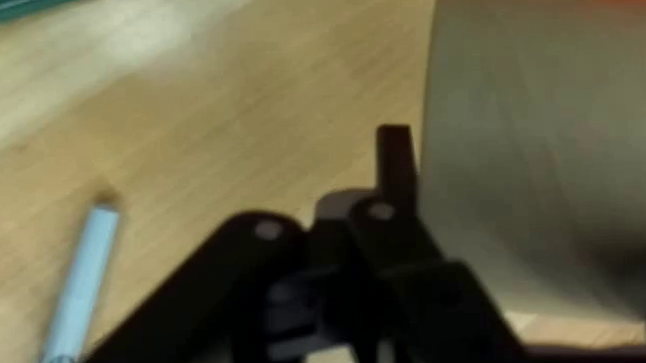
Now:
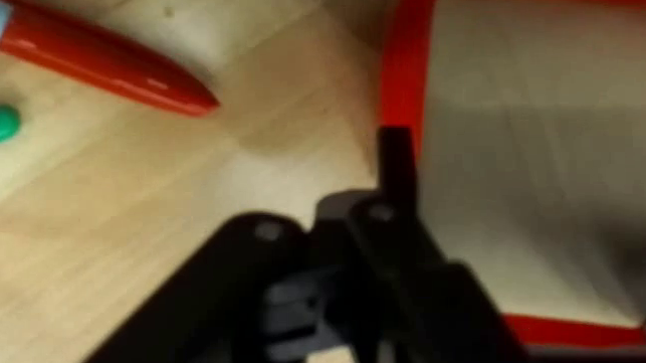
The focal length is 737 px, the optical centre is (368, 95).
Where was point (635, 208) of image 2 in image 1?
on the gripper
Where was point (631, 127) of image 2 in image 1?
moved
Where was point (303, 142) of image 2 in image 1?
out of view
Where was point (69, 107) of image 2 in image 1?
out of view
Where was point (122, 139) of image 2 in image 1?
out of view
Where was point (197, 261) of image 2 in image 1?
on the gripper
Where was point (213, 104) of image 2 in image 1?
out of view
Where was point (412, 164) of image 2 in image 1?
on the gripper
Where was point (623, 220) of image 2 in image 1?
on the gripper
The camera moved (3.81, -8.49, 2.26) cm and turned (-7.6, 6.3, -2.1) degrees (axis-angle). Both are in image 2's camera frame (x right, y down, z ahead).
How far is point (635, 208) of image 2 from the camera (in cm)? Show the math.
Match in image 1: it moves with the camera, so can't triangulate
Estimated depth ≈ 12.3 cm
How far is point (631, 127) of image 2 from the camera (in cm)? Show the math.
Match in image 1: it moved, so can't triangulate
Estimated depth ≈ 12.4 cm
